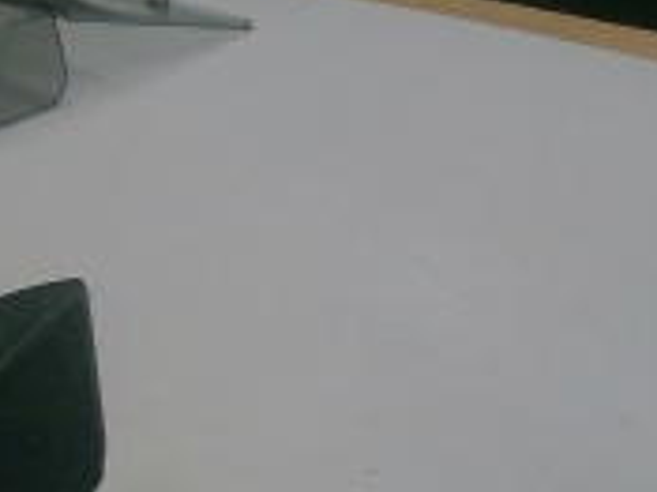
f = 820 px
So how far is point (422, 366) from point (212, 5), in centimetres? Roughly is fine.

37cm.

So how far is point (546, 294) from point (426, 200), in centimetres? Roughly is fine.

7cm.

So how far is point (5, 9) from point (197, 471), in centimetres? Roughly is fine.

30cm.

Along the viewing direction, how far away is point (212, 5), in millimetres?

531mm.

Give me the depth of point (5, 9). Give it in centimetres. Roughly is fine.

42cm.

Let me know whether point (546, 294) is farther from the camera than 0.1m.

Yes.

